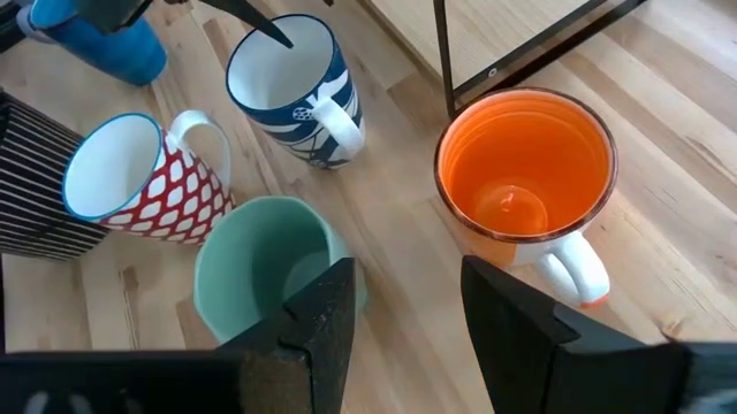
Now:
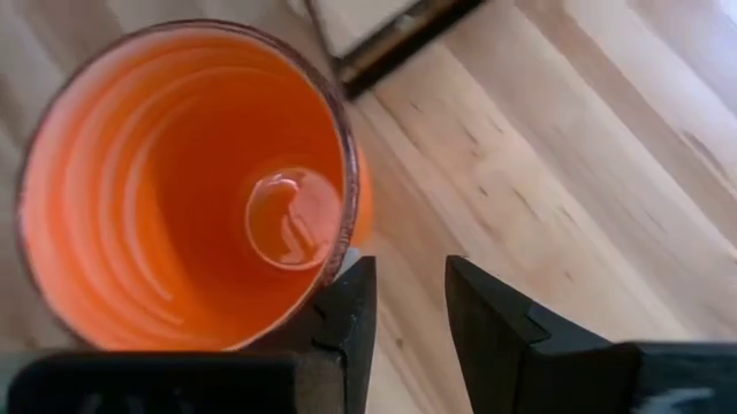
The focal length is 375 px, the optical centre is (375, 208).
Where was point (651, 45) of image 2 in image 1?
[661, 86]
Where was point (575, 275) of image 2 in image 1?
[608, 227]
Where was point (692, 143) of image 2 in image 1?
[695, 145]
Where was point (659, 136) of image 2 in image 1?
[669, 141]
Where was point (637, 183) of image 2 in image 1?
[653, 170]
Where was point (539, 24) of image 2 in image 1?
[581, 77]
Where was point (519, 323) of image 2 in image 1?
on the gripper
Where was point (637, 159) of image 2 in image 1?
[653, 155]
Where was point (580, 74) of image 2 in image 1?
[610, 104]
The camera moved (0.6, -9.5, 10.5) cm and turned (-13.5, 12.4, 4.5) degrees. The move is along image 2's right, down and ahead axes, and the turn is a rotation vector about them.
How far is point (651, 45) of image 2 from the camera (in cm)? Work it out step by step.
Match in image 1: (661, 86)
Lens distortion: small
With the camera's turn undone = (661, 86) rotated by (13.5, -12.4, -4.5) degrees = (559, -17)
Shift in x = 559 - 651 = -92 px
Pixels from centre = 559 - 375 = 184 px
Depth = (focal length × move right - pixels from centre × move ahead) / shift = (375 × 0.6 - 184 × 10.5) / (-92) = (225 - 1932) / (-92) = -1707 / (-92) = 18.6 cm
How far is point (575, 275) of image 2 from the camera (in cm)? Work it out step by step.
Match in image 1: (608, 227)
Lens distortion: small
With the camera's turn undone = (608, 227) rotated by (13.5, -12.4, -4.5) degrees = (508, 126)
Shift in y = 126 - 275 = -149 px
Pixels from centre = 126 - 208 = -82 px
Depth = (focal length × move down - pixels from centre × move ahead) / shift = (375 × (-9.5) - (-82) × 10.5) / (-149) = (-3562.5 - (-861)) / (-149) = -2701.5 / (-149) = 18.1 cm
